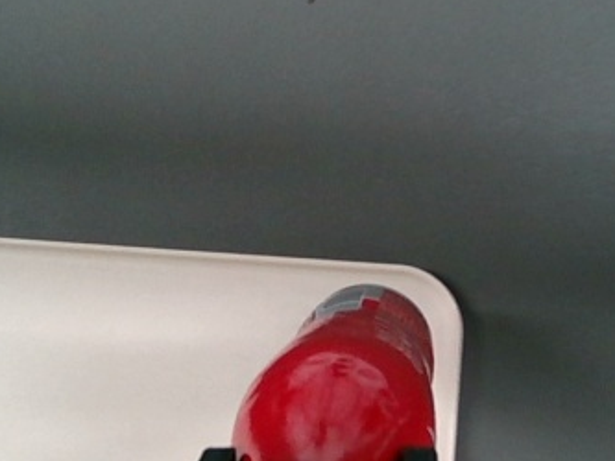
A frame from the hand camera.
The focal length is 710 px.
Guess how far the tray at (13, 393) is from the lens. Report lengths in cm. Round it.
Somewhere near 42 centimetres.
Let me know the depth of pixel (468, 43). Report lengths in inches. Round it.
I'd estimate 15 inches.
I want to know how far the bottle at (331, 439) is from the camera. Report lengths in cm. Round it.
Maybe 14 centimetres.
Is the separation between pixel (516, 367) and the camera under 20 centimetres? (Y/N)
N
